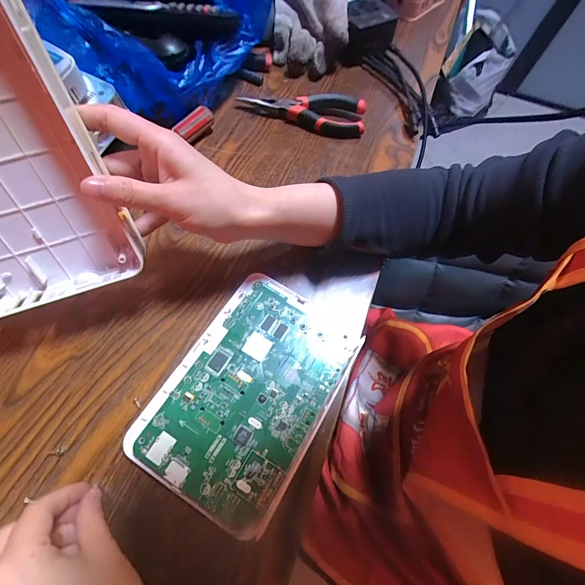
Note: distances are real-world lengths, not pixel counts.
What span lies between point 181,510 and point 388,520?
238mm

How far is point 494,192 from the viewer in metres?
0.259

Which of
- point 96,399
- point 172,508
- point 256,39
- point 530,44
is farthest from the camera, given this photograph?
point 530,44

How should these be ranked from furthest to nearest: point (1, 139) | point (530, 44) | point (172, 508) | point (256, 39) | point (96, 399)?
point (530, 44) > point (256, 39) > point (96, 399) > point (172, 508) > point (1, 139)

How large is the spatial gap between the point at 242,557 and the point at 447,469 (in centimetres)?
17.3

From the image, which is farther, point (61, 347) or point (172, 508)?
point (61, 347)

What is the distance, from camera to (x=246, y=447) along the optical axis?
0.232 metres

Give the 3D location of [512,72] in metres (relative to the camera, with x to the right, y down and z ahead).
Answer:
(0.883, -0.881, 1.243)

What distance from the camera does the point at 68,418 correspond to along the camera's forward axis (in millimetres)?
240

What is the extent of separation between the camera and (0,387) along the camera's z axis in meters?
0.244

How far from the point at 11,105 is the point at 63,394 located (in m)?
0.202

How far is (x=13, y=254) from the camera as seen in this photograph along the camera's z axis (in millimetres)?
220

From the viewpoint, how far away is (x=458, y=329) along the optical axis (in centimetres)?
48.6

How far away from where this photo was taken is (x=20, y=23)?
6.13 inches

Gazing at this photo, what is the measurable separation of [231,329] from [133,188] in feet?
0.430

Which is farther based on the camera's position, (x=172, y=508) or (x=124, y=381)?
(x=124, y=381)

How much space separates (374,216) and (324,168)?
13.6cm

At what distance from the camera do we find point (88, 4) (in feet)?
1.079

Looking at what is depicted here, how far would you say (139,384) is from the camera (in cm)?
25.4

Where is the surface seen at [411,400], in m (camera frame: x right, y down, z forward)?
(0.143, 0.130, 0.373)

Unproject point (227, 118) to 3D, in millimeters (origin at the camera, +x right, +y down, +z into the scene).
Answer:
(-82, -218, 388)

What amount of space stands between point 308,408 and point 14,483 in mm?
216

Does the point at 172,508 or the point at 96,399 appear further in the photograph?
the point at 96,399
